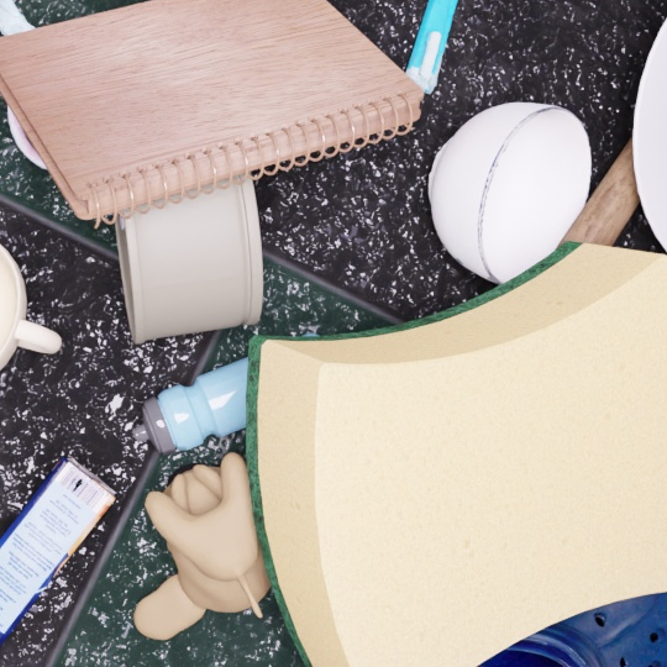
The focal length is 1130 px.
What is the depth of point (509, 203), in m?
0.68
